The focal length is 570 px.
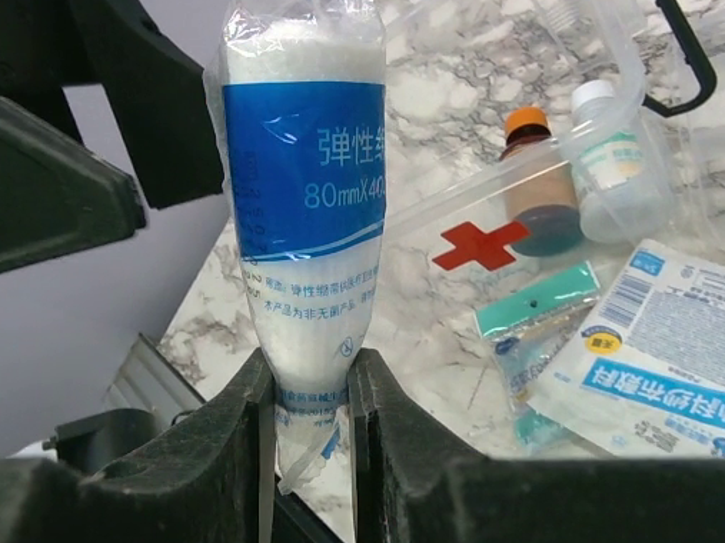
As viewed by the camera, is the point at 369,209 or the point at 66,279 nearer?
the point at 369,209

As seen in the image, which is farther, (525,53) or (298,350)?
(525,53)

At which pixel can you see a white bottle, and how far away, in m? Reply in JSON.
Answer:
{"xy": [611, 159], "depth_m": 0.281}

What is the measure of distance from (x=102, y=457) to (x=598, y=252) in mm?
341

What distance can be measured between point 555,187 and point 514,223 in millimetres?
32

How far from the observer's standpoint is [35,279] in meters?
0.576

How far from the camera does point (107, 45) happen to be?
19.3cm

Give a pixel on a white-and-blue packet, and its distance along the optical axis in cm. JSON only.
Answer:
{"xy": [675, 359], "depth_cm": 27.7}

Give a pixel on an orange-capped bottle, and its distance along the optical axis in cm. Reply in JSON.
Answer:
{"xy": [528, 180], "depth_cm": 28.2}

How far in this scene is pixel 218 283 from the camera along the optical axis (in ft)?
2.007

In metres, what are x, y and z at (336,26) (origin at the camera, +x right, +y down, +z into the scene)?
(-0.005, -0.048, 0.112)

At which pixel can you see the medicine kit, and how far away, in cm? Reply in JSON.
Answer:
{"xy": [475, 245], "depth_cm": 32.9}

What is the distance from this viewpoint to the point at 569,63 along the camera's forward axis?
42.9cm

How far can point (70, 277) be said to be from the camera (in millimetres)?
598

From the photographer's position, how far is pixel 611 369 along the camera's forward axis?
0.287 m

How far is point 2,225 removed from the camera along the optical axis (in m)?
0.124

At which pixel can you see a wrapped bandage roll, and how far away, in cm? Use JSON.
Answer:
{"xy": [303, 216], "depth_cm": 11.3}

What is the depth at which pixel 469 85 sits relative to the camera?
48.8cm

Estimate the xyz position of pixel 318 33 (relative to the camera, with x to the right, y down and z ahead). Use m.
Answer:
(-0.008, -0.045, 0.107)

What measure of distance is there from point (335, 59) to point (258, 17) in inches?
0.70

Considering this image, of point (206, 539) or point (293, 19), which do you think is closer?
point (206, 539)

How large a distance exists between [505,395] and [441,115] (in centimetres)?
25.8
